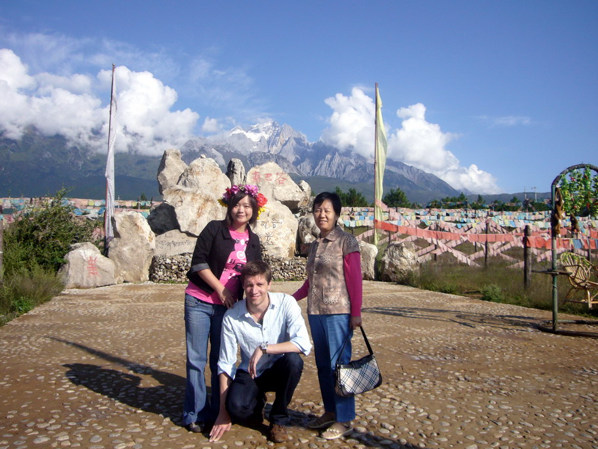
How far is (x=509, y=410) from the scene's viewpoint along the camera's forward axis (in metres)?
4.01

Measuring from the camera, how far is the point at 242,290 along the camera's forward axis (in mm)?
3829

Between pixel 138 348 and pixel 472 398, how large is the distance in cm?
415

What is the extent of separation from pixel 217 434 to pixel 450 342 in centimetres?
422

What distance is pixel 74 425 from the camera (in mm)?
3596

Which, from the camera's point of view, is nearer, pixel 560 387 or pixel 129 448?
pixel 129 448

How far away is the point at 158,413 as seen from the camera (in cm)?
387

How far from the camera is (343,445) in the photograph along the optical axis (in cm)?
332

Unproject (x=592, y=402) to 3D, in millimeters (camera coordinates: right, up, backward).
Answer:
(2720, -1645, -4260)

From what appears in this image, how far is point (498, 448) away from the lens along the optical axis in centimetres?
329

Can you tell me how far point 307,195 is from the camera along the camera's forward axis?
1994 cm

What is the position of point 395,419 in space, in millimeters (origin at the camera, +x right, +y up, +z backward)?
(795, -1601, -3770)

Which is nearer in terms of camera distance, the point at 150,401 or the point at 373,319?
the point at 150,401

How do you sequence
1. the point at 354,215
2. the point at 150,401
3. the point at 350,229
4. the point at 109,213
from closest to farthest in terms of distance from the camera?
the point at 150,401, the point at 109,213, the point at 350,229, the point at 354,215

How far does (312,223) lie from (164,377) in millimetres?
12919

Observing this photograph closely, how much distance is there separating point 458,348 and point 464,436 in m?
2.92

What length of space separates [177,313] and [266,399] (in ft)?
17.6

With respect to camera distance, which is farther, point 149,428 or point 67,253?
point 67,253

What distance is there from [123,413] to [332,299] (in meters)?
2.04

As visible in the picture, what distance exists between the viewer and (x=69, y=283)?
11812mm

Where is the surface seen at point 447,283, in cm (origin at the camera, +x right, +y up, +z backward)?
(398, -158, -1225)

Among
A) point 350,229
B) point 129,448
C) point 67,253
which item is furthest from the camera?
point 350,229

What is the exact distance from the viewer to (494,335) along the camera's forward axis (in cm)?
701
